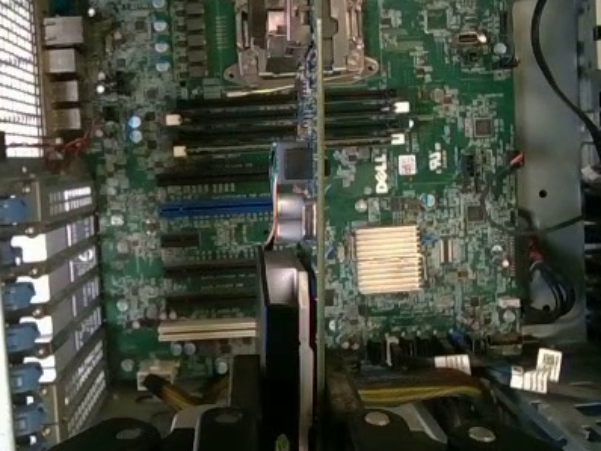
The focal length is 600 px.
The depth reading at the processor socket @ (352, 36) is 15.3 inches.
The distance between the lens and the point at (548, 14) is 16.6 inches.
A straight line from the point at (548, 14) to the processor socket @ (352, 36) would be 5.7 inches long.
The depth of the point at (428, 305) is 16.6 inches.
